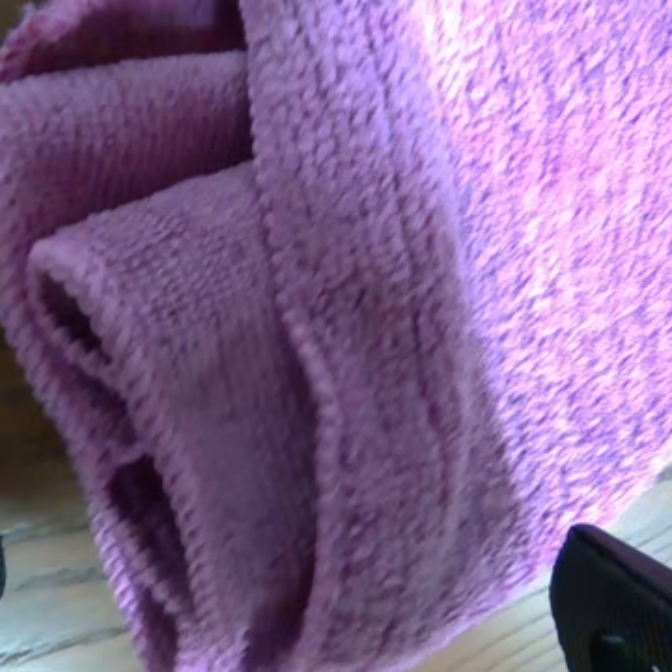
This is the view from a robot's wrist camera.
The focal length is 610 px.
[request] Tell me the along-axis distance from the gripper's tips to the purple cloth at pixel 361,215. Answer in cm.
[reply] Around 1.1 cm to go.
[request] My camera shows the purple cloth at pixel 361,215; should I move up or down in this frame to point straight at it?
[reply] Up, in its own frame.
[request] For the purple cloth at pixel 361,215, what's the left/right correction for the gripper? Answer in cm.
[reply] For the purple cloth at pixel 361,215: 1.3 cm to the right.
